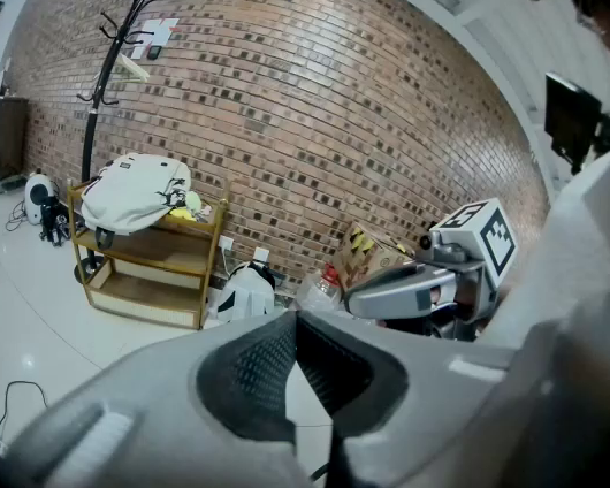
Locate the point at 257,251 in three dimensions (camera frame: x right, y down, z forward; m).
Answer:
(-0.306, 0.050, 1.087)

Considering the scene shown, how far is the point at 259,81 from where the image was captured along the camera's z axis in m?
0.66

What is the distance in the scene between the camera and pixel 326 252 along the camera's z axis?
114.7 centimetres

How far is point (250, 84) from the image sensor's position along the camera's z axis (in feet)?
2.19

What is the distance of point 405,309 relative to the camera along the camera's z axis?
0.14m

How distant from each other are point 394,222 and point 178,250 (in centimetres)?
128.4

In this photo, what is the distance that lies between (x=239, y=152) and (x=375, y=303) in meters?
0.97

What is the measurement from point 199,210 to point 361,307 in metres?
0.73

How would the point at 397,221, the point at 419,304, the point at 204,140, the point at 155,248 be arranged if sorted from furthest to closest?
the point at 397,221
the point at 204,140
the point at 155,248
the point at 419,304

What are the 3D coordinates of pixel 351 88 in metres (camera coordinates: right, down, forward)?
(0.267, -0.844, 0.719)

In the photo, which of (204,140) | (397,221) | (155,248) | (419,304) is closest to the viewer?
(419,304)

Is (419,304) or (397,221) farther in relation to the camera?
(397,221)

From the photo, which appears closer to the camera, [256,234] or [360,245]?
[360,245]

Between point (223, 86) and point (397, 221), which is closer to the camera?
point (223, 86)

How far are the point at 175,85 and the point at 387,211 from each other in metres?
1.51

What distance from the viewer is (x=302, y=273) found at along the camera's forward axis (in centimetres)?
120.2

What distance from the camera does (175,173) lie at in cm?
61.8

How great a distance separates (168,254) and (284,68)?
3.624ft

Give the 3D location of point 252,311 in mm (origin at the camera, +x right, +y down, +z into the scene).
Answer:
(-277, 365, 881)

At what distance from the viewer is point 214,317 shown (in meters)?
0.97

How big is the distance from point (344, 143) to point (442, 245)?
896 mm

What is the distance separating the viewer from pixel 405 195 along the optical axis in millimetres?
1026

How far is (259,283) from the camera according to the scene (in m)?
0.89
